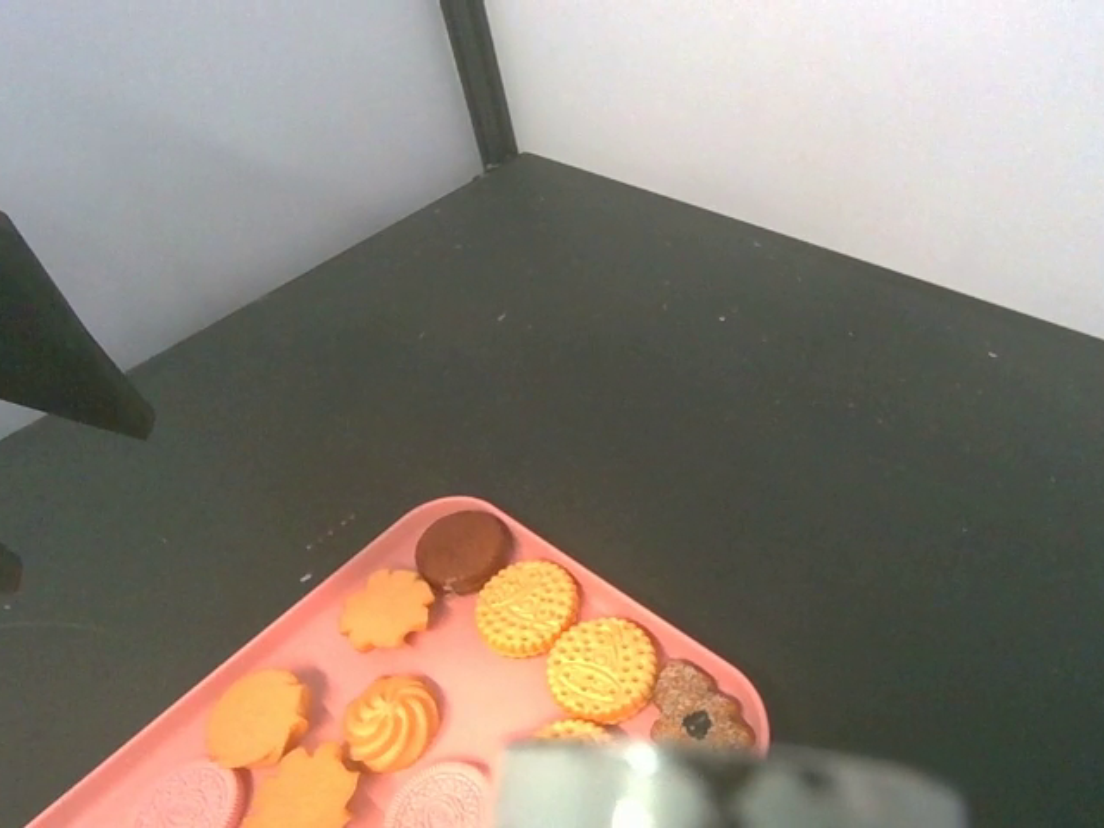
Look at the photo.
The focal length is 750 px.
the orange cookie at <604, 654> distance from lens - 13 inches
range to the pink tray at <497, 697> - 13 inches
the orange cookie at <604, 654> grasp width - 2 inches
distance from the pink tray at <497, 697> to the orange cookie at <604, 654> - 2 inches
